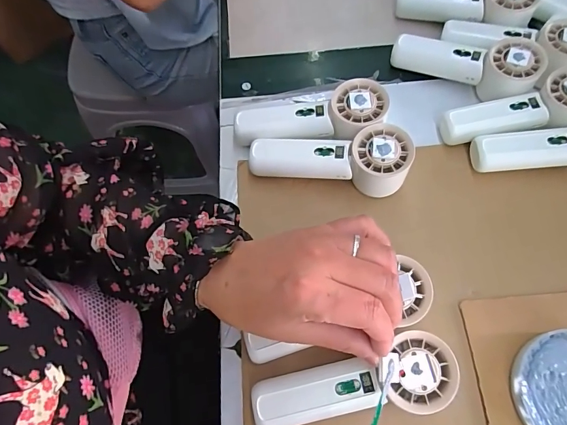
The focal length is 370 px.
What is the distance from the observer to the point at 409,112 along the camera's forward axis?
0.444 m

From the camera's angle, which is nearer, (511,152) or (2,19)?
(511,152)

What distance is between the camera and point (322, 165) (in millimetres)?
362

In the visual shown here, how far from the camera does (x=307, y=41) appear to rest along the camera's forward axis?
46.9cm

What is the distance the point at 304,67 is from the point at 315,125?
4.72 inches

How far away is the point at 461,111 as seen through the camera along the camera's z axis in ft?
1.250

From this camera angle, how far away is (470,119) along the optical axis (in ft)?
1.238

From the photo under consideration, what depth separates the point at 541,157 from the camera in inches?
13.90

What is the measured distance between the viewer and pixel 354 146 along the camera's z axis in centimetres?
35.1

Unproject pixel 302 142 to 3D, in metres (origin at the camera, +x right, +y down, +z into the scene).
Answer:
(0.019, -0.070, 0.374)

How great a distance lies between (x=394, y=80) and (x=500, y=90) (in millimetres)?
117

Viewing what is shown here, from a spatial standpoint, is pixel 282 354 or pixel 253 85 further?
pixel 253 85

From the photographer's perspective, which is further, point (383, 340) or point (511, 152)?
point (511, 152)

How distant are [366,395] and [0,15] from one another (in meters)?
1.559

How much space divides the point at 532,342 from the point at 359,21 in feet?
1.368

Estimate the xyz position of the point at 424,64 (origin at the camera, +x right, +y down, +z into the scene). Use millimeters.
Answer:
(164, -171, 427)

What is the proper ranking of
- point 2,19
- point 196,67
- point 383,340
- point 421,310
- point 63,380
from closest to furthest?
1. point 63,380
2. point 383,340
3. point 421,310
4. point 196,67
5. point 2,19

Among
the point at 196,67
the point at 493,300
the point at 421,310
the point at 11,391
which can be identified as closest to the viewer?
the point at 11,391

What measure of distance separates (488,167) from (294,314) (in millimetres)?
272

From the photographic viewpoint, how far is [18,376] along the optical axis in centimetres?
19.1

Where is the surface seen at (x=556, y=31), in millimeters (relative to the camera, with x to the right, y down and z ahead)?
(298, -196, 391)

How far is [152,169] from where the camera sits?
39.5 cm

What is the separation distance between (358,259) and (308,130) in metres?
0.183
